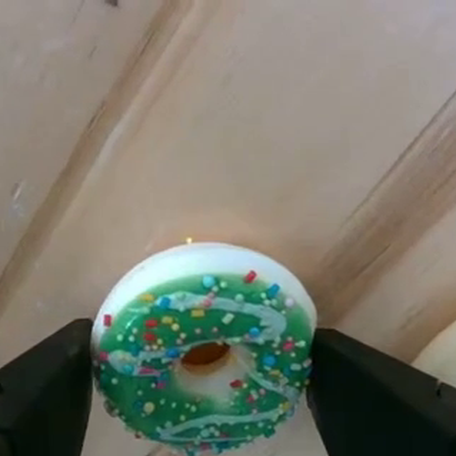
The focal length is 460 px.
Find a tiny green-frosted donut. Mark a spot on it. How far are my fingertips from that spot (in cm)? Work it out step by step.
Where the fingertips would meet: pixel (204, 343), depth ≈ 11.0 cm
Tiny green-frosted donut: pixel (206, 319), depth ≈ 9.2 cm
Forward = object depth - fingertip depth = 9.2 - 11.0 = -1.8 cm
Right of the fingertips ≈ -0.1 cm
Down from the fingertips ≈ -0.8 cm
Total distance = √(forward² + right² + down²) = √((-1.8)² + (-0.1)² + (-0.8)²) = 2.0 cm
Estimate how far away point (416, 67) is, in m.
0.088
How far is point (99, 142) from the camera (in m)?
0.094
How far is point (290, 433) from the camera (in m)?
0.125
